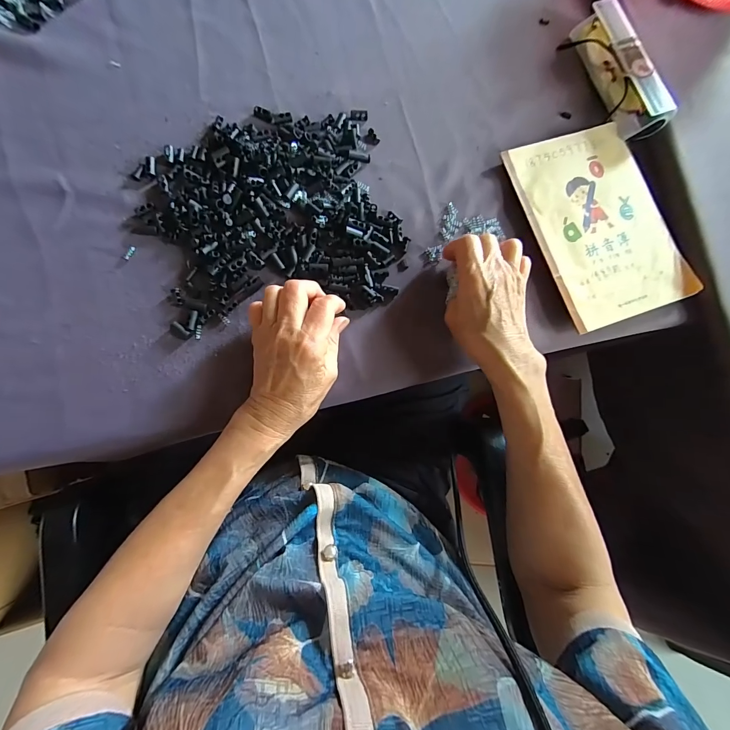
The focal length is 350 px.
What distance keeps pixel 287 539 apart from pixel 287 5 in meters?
0.548

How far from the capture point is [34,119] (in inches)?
13.55

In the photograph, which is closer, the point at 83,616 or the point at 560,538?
the point at 83,616

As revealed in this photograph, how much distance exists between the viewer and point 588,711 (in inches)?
7.93

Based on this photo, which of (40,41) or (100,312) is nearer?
(100,312)

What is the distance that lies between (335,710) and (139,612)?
6.05 inches

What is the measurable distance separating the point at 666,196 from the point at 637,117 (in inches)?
3.74

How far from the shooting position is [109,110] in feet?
1.145

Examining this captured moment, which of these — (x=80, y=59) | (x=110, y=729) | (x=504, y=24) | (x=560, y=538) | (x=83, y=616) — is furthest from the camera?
(x=504, y=24)

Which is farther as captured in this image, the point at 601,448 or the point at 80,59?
the point at 601,448

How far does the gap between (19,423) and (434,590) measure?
14.84 inches

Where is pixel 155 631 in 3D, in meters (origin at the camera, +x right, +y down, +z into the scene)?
(-0.154, 0.196, 0.259)

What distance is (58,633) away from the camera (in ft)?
0.768

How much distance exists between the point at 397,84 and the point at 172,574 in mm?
509

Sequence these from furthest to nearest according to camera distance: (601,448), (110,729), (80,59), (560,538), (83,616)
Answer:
(601,448) > (80,59) > (560,538) > (83,616) > (110,729)

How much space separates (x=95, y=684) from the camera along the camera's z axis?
22.5cm

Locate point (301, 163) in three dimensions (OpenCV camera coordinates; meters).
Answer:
(-0.062, -0.197, 0.344)

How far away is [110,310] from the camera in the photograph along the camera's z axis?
1.051 ft

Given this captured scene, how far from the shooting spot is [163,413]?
0.315m

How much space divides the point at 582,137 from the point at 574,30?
0.487 ft

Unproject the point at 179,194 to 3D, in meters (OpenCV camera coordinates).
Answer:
(-0.176, -0.163, 0.335)

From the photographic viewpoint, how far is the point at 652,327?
1.264 feet

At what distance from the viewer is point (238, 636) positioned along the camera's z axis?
0.241 meters
